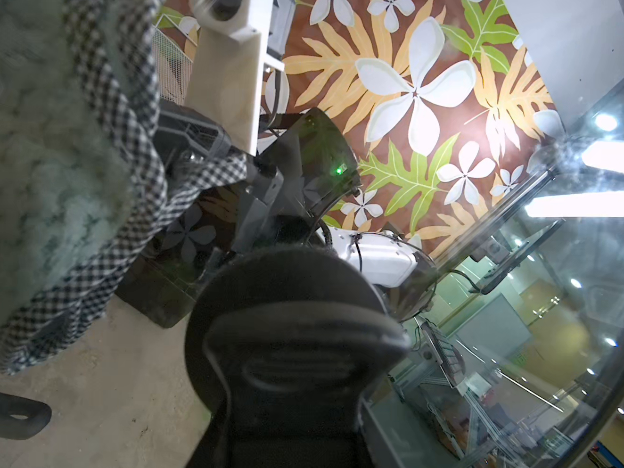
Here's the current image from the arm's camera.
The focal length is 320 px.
The distance between the lens and pixel [521, 176] is 32.7 in.
Pixel [159, 435] lies at a distance from pixel [406, 68] of about 31.4 in.
Looking through the camera, pixel [159, 435] is about 18.4 in away.
Between pixel [86, 48] and pixel [602, 428], the object deeper in the scene is pixel [602, 428].
Weighing pixel [594, 47] against pixel [330, 459] for camera distance, the nearer is pixel [330, 459].
